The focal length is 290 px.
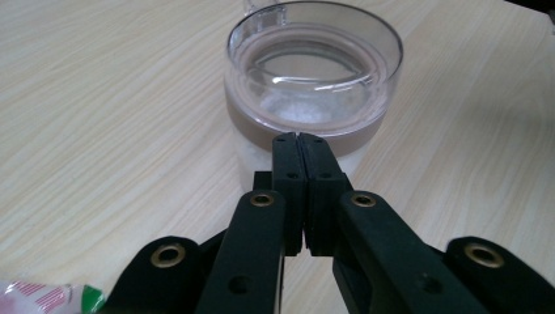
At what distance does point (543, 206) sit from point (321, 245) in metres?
0.213

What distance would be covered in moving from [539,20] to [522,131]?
19.7 cm

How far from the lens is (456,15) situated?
0.337 meters

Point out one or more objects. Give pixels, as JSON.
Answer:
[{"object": "jar", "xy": [313, 84]}]

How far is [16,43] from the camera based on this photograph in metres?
0.287

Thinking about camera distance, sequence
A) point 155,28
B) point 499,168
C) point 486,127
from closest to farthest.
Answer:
point 499,168
point 486,127
point 155,28

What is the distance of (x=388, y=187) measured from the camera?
0.206 meters

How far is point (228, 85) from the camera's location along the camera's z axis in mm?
129

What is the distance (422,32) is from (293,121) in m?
0.286

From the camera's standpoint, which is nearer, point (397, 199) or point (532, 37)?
point (397, 199)

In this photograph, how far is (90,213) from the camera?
19.0cm

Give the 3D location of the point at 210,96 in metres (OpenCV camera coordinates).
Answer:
(-0.060, -0.054, 0.252)

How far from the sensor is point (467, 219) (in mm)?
194

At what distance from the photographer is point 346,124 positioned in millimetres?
116

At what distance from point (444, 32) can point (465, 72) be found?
2.71 inches

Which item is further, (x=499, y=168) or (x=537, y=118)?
(x=537, y=118)

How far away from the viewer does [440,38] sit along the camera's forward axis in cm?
30.9

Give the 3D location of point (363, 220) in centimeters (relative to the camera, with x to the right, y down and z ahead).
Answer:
(2.0, 1.5, 6.7)
